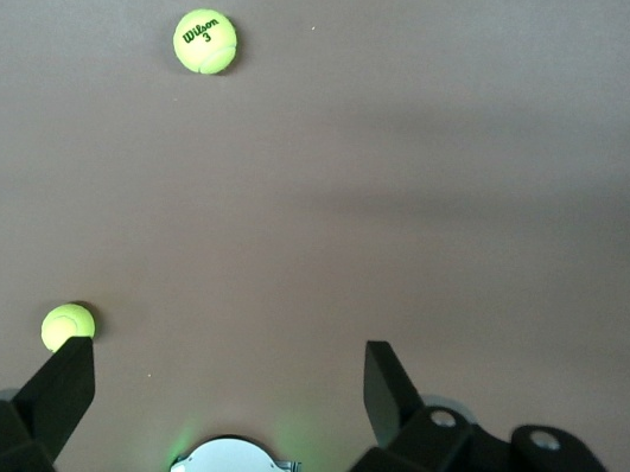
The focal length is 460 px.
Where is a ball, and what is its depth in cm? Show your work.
Location: (205, 36)
Opposite edges: (205, 10), (205, 74)
Apparent size = 74 - 10 = 64 px
Actual size ≈ 6.6 cm
Depth = focal length · actual size / apparent size = 460 · 6.6 / 64 = 47.4 cm
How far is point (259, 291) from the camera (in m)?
0.630
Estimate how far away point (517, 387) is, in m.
0.657
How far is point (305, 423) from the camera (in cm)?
68.9
